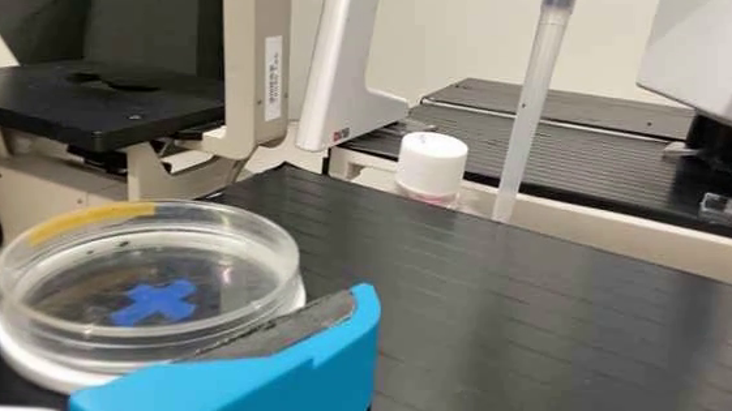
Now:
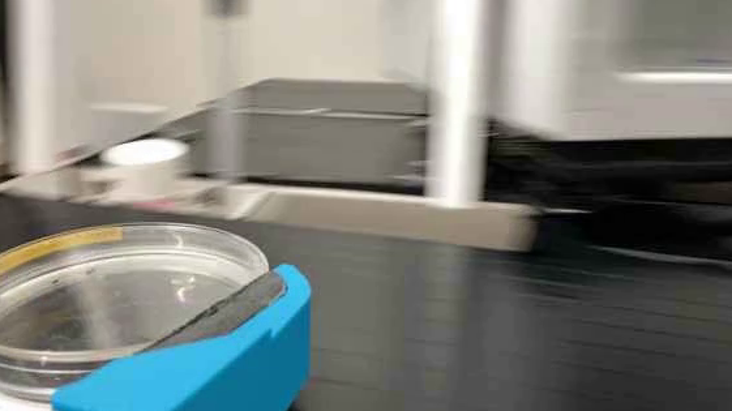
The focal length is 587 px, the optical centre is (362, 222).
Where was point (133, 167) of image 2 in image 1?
[429, 160]
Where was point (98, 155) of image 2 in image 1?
[359, 139]
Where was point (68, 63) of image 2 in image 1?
[357, 43]
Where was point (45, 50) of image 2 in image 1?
[344, 28]
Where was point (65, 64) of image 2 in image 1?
[355, 44]
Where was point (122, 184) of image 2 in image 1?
[407, 174]
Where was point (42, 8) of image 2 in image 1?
out of view
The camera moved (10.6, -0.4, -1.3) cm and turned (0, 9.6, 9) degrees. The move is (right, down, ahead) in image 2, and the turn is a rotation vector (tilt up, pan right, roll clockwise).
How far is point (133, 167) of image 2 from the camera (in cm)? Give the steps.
Same point in image 1: (429, 160)
Lens distortion: small
Without the rotation = (429, 160) rotated by (0, -9.6, -9) degrees = (320, 158)
Disparity in x = 320 - 133 = 187 px
Pixels from centre = 320 - 362 = -42 px
Depth = (focal length * move right - pixels from centre * move ahead) / disparity = (587 * 10.6 - (-42) * (-1.3)) / 187 = (6222.2 - 54.6) / 187 = 6167.6 / 187 = 33.0 cm
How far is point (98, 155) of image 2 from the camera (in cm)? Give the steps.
Same point in image 1: (359, 139)
Lens distortion: small
Without the rotation = (359, 139) rotated by (0, -9.6, -9) degrees = (247, 147)
Disparity in x = 247 - 98 = 149 px
Pixels from centre = 247 - 362 = -115 px
Depth = (focal length * move right - pixels from centre * move ahead) / disparity = (587 * 10.6 - (-115) * (-1.3)) / 149 = (6222.2 - 149.5) / 149 = 6072.7 / 149 = 40.8 cm
